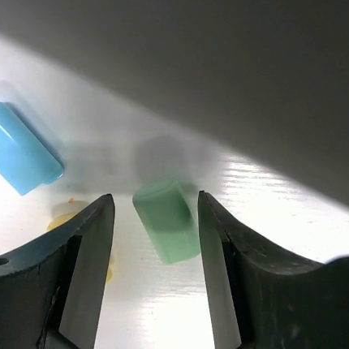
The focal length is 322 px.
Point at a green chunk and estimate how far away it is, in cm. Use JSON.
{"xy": [167, 221], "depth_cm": 14.7}
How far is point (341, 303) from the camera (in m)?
0.033
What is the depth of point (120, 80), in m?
0.140
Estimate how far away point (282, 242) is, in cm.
17.1
